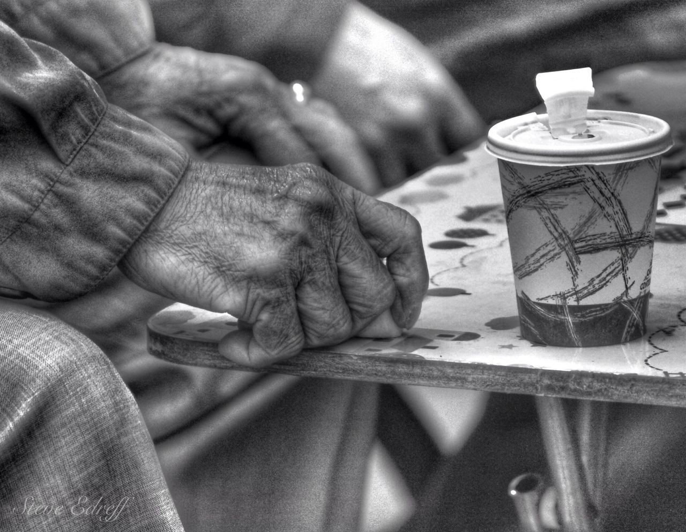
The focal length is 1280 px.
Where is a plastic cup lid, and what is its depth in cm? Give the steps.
Position in the image: (584, 146)
Edge pixels: (485, 145), (671, 137)
Size in pixels = √((671 − 485)² + (145 − 137)²) = 186 px
Physical size ≈ 8.1 cm
Depth = focal length × physical size ÷ size in pixels = 1280 × 8.1 ÷ 186 = 55.7 cm
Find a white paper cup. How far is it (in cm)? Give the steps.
Position in the image: (581, 223)
Edge pixels: (583, 345), (589, 110)
Size in pixels = √((589 − 583)² + (345 − 110)²) = 235 px
Physical size ≈ 10.4 cm
Depth = focal length × physical size ÷ size in pixels = 1280 × 10.4 ÷ 235 = 56.6 cm
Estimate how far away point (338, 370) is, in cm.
61.4
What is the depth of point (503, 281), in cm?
68.5
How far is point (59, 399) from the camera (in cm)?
54.1
